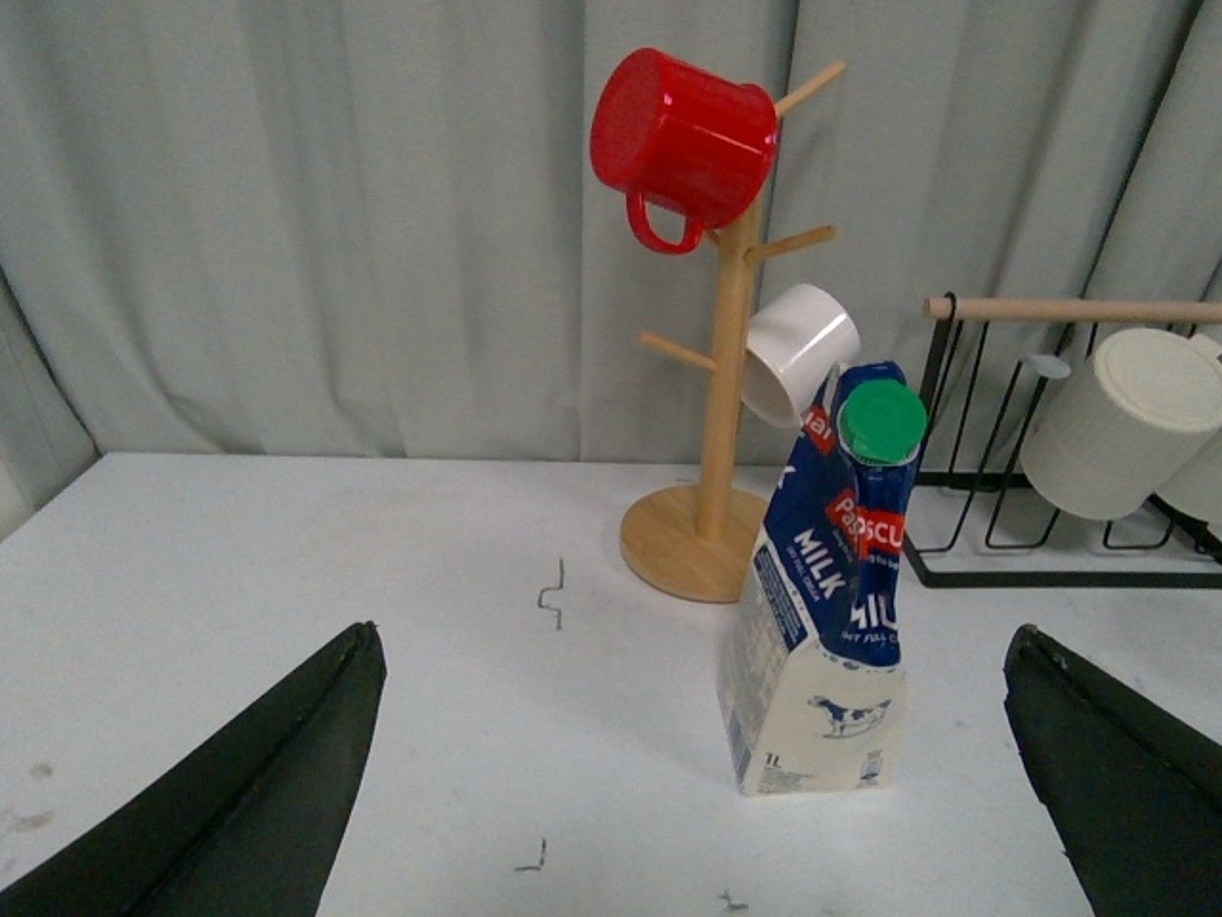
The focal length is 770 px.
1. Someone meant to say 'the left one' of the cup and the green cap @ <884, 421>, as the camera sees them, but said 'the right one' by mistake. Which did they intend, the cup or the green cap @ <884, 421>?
the cup
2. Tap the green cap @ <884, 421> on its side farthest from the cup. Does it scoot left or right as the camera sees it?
left
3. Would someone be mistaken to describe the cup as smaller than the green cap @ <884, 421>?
yes
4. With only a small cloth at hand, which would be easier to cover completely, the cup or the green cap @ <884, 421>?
the green cap
